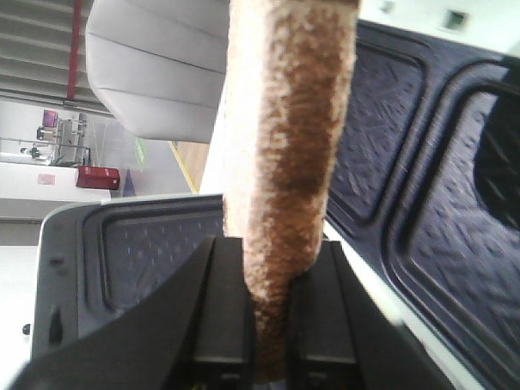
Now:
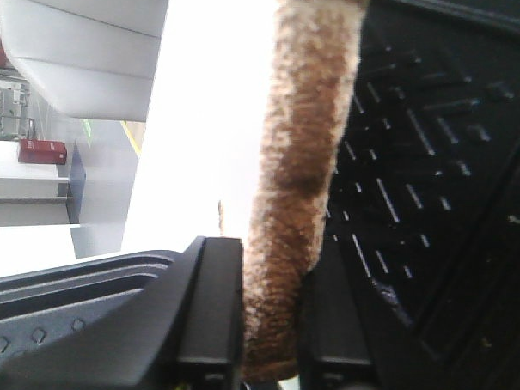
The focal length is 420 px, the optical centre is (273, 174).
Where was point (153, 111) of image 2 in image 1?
[221, 124]
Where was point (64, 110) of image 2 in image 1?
[136, 132]
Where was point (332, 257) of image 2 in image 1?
on the gripper
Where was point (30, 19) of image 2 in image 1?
[112, 57]
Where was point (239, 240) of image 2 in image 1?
on the gripper
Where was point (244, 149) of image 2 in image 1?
hidden
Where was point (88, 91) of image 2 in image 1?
[156, 116]
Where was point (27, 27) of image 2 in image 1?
[109, 64]
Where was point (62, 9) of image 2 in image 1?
[138, 49]
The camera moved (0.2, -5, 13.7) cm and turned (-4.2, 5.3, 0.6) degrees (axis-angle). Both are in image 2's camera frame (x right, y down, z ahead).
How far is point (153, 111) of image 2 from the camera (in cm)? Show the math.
In image 1: (221, 124)
Lens distortion: small
With the camera's turn undone = (221, 124) rotated by (4.2, -5.3, -0.6) degrees = (179, 92)
Shift in x = 179 - 153 = 26 px
Pixels from centre = 179 - 273 = -94 px
Depth = (focal length * move right - pixels from centre * move ahead) / shift = (420 * 0.2 - (-94) * 13.7) / 26 = (84 - (-1287.8)) / 26 = 1371.8 / 26 = 52.8 cm
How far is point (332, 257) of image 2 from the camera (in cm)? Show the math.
In image 1: it moves with the camera, so can't triangulate
Estimated depth ≈ 10.4 cm
